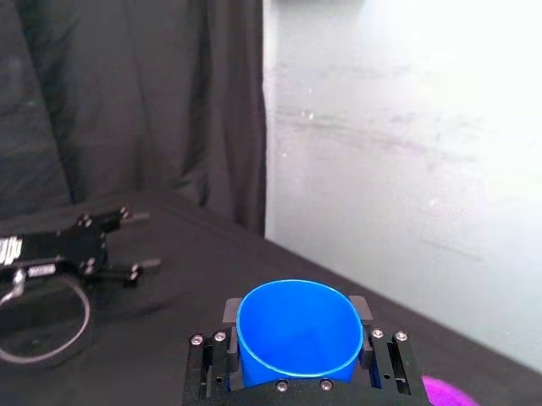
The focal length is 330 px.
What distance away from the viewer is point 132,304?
1.417 feet

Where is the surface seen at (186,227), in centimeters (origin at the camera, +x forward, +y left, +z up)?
(64.1, 16.8, -3.8)

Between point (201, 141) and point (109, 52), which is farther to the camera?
point (201, 141)

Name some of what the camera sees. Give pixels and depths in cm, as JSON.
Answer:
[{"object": "blue cup", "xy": [298, 329], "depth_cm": 18.5}]

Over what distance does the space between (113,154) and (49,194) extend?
0.509ft

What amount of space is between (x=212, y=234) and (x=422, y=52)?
507mm

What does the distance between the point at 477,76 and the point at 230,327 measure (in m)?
0.60

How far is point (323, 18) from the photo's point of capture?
720mm

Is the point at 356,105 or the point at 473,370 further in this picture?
the point at 356,105

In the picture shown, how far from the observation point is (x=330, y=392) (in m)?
0.11

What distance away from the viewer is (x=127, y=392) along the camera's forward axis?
12.31 inches

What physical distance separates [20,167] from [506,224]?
0.93 metres

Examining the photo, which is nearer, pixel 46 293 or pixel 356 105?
pixel 46 293

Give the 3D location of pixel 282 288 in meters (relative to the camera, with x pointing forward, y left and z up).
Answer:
(0.179, -0.004, -0.043)

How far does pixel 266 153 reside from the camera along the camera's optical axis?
3.008 feet

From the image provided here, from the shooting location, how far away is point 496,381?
331 millimetres

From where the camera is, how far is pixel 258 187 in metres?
0.93

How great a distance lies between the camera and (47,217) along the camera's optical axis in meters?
0.67
